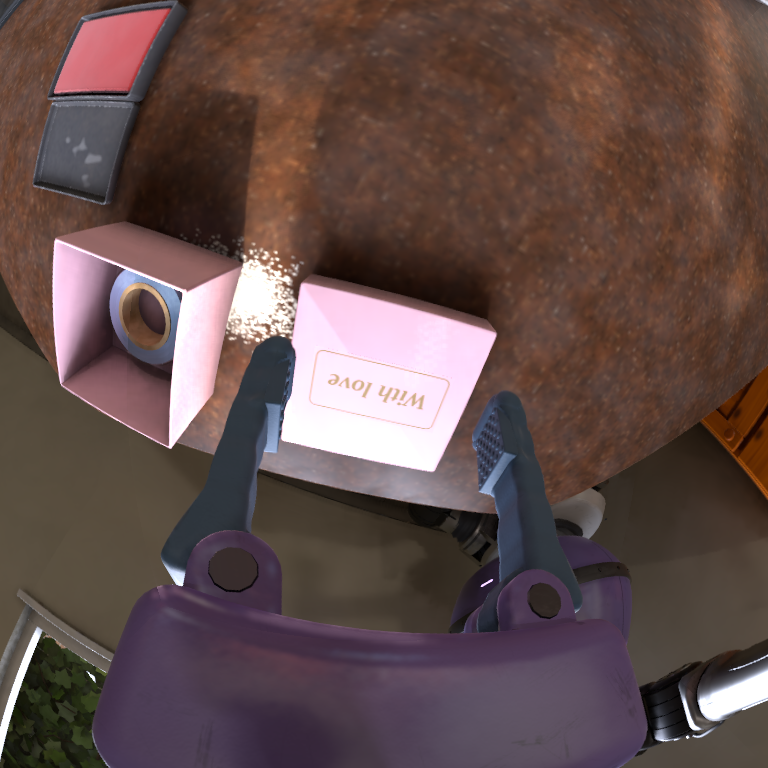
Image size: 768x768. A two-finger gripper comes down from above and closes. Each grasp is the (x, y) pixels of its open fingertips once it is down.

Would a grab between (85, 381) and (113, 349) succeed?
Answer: Yes

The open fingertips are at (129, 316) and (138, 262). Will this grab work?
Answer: No

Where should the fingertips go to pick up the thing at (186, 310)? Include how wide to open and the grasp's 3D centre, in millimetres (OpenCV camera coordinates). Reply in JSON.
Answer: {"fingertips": [[151, 281], [166, 220]], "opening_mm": 35, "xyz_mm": [-118, -69, 134]}

